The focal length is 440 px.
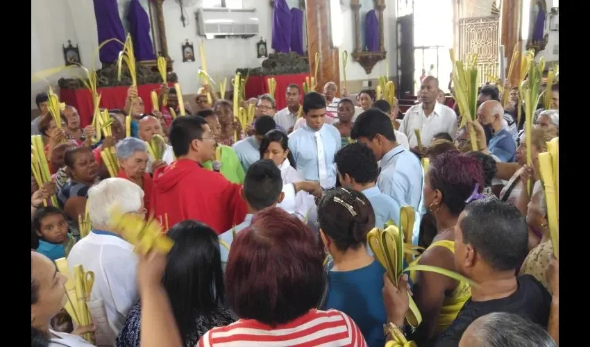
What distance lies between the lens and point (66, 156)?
2.92m

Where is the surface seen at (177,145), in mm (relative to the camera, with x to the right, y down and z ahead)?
(-675, -161, 2498)

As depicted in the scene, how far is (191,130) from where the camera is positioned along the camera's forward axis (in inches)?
97.4

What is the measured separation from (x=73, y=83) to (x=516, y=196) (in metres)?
7.45

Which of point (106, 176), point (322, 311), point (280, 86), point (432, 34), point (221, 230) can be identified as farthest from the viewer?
point (432, 34)

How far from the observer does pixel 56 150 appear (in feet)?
10.9

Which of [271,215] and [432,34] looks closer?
[271,215]

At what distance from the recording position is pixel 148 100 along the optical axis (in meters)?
8.06

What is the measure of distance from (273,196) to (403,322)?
0.89 metres

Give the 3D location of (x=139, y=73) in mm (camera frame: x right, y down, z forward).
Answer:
(-2944, -1895, 8227)

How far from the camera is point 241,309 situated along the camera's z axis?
1.08 m

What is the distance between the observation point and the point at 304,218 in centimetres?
242

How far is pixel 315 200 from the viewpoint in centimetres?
298

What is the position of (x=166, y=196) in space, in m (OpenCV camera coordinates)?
(-0.72, 0.13, 2.46)

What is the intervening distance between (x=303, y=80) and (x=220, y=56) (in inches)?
80.5

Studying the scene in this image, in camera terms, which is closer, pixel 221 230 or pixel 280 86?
pixel 221 230

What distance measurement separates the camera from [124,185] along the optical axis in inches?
74.6

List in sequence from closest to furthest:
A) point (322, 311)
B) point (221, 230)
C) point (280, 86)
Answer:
point (322, 311)
point (221, 230)
point (280, 86)

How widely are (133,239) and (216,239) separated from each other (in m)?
0.39

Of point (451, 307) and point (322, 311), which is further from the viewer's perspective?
point (451, 307)

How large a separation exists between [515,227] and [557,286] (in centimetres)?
18

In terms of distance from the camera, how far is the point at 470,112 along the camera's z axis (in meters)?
2.65

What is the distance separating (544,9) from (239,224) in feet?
37.7
